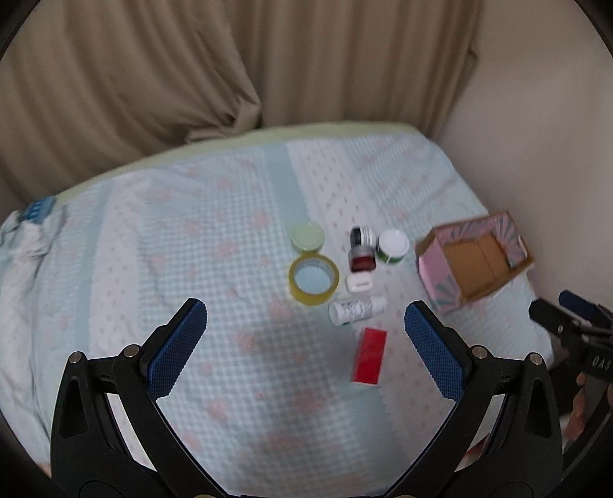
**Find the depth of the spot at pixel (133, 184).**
around 21.2 in

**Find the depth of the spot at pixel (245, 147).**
around 25.8 in

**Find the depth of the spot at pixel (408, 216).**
around 21.8 in

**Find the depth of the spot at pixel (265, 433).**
around 10.9 in

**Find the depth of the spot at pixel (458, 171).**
around 33.6 in

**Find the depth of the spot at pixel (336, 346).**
around 14.9 in

